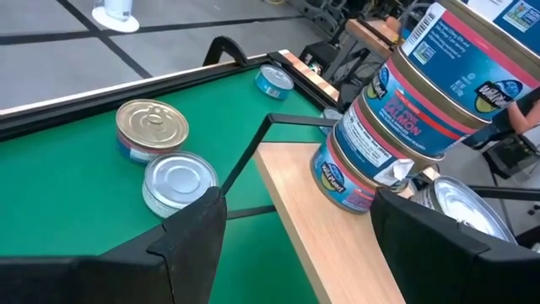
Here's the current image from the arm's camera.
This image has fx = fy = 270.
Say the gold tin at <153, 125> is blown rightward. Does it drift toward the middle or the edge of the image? the middle
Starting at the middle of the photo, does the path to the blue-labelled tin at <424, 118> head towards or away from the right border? towards
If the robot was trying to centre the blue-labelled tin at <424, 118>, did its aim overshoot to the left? yes
